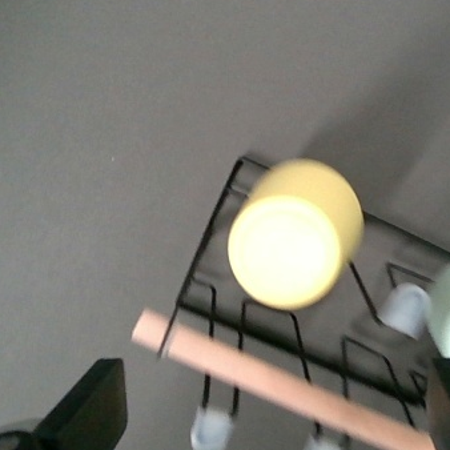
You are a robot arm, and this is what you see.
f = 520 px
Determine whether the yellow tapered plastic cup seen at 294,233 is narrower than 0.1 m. yes
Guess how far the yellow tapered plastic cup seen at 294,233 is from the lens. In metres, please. The camera is 0.252 m from the yellow tapered plastic cup seen at 294,233.
